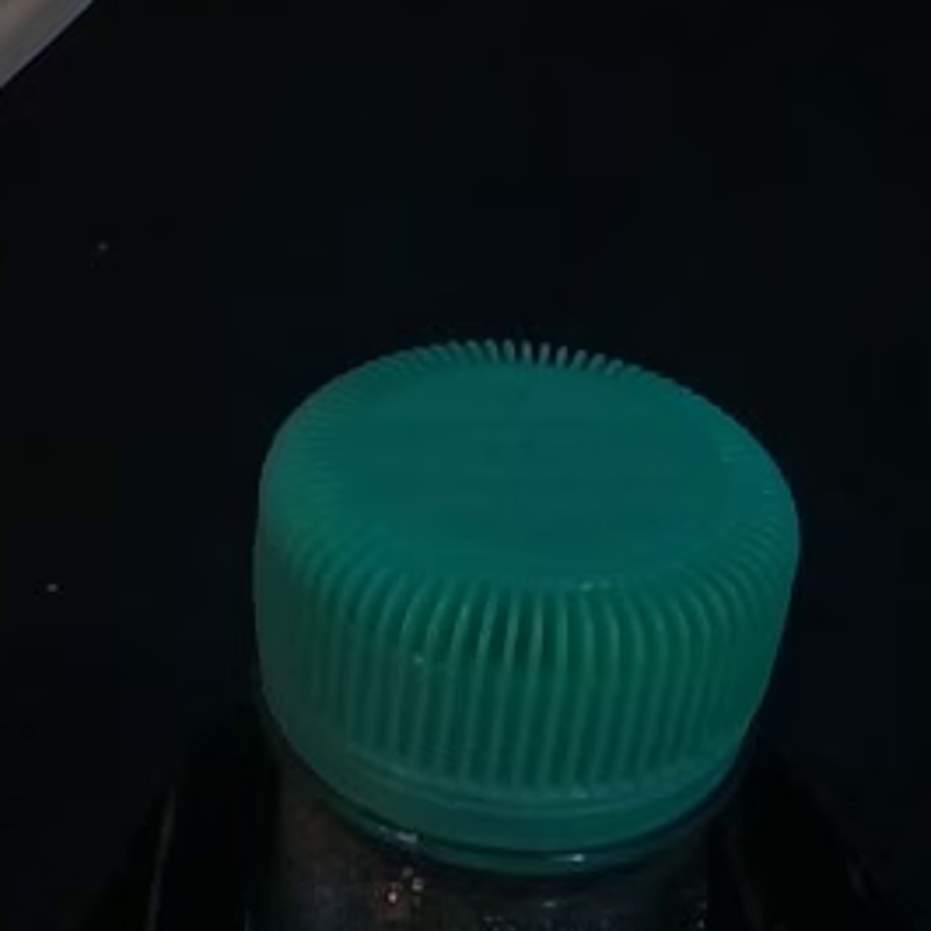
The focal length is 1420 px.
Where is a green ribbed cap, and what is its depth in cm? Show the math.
Location: (526, 547)
Opposite edges: (257, 556), (775, 642)
Size in the image = sqrt((775 - 257)**2 + (642 - 556)**2) = 525 px
Physical size ~ 2.6 cm
Depth = focal length * physical size / size in the image = 1420 * 2.6 / 525 = 7.0 cm
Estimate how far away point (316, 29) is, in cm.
67.9
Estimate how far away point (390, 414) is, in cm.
7.6
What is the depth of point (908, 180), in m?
0.661
